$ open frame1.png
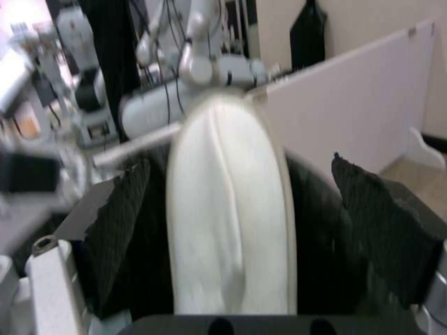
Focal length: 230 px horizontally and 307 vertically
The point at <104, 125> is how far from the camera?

6.2 ft

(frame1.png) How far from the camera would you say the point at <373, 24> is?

3.6 ft

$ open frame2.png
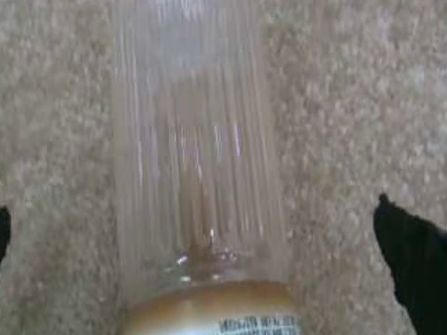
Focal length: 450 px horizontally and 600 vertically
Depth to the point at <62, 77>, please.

0.6 ft

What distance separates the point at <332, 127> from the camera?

0.6 ft

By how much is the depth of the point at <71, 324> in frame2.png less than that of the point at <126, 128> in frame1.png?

2.6 ft

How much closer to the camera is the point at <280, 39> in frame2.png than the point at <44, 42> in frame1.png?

5.7 ft

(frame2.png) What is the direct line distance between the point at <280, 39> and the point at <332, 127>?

0.1 ft

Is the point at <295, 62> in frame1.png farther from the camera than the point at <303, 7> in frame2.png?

Yep

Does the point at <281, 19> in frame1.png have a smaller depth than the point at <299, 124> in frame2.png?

Nope

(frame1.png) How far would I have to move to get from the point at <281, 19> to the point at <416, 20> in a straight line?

2.8 ft

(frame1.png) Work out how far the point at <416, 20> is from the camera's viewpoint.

3.1 ft

